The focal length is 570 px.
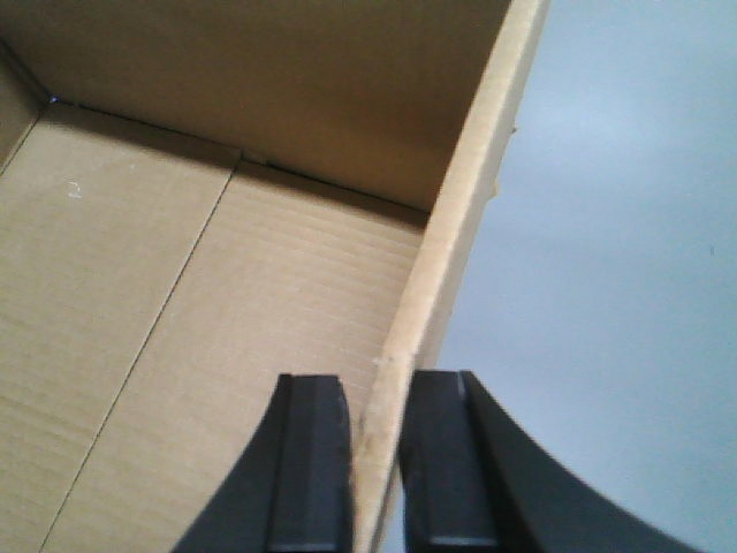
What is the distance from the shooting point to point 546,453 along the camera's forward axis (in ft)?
0.277

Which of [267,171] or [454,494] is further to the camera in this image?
[267,171]

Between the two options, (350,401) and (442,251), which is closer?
(442,251)

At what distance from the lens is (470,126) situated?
124mm

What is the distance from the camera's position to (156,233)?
0.347 metres

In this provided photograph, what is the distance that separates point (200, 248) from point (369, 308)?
0.353 ft

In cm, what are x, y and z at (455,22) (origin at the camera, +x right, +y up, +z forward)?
(2.8, 7.7, 18.6)

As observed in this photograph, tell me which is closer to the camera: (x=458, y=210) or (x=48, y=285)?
(x=458, y=210)

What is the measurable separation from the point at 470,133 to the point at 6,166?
36.1cm

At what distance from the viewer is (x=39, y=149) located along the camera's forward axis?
0.382 m

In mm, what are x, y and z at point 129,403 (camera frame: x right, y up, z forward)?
(-127, -77, 305)

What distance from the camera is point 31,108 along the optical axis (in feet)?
1.241

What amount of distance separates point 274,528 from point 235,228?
28.5cm

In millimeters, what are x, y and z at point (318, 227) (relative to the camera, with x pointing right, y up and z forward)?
(-30, 19, 341)

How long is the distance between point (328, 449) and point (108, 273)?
28.9 centimetres

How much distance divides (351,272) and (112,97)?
0.603ft

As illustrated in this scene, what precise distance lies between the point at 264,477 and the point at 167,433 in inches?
9.59

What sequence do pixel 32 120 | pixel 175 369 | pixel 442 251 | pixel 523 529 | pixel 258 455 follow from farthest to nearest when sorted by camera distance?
pixel 32 120
pixel 175 369
pixel 442 251
pixel 258 455
pixel 523 529

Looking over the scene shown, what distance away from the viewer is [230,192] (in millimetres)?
353

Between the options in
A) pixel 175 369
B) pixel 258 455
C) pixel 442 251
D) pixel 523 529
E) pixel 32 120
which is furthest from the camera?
pixel 32 120

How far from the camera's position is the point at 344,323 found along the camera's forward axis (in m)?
0.321

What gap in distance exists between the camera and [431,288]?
0.110 m

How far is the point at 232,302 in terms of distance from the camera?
32.5 centimetres
